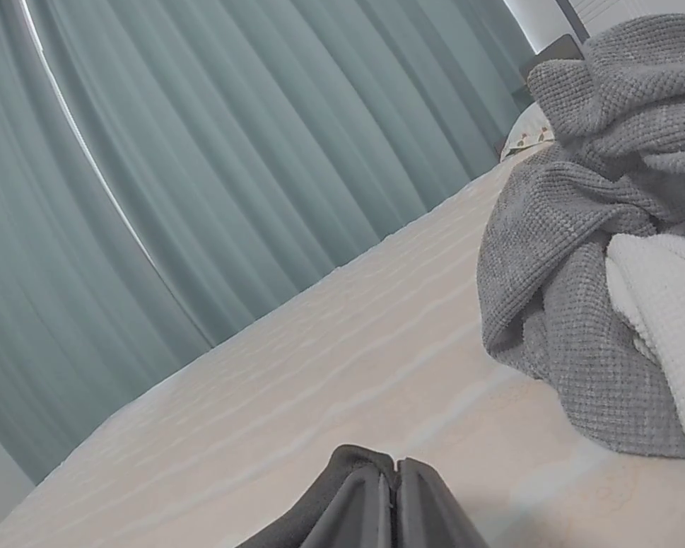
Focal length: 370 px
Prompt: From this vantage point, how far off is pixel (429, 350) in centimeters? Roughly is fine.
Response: 27 cm

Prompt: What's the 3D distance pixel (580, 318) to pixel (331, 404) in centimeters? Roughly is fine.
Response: 21 cm

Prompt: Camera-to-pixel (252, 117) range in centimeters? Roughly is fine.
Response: 125 cm

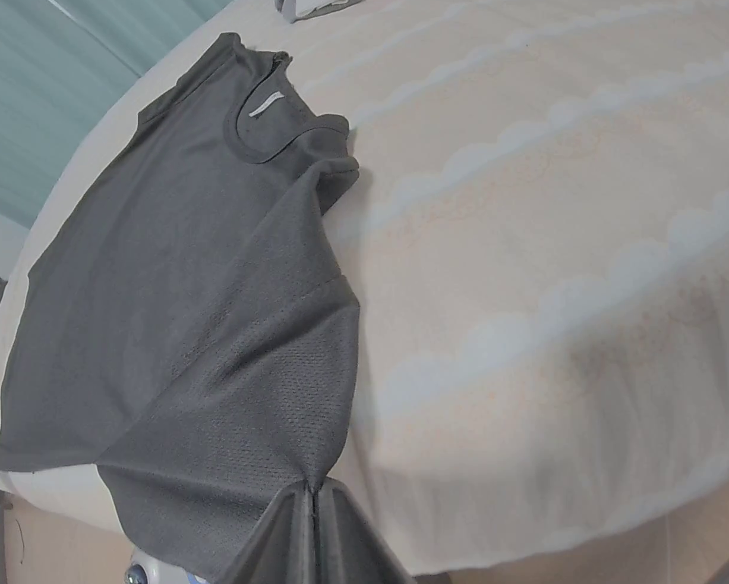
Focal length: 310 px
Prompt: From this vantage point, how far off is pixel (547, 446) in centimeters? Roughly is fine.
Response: 8 cm

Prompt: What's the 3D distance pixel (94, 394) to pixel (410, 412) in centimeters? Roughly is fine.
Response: 23 cm

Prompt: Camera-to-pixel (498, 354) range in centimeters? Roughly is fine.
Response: 10 cm

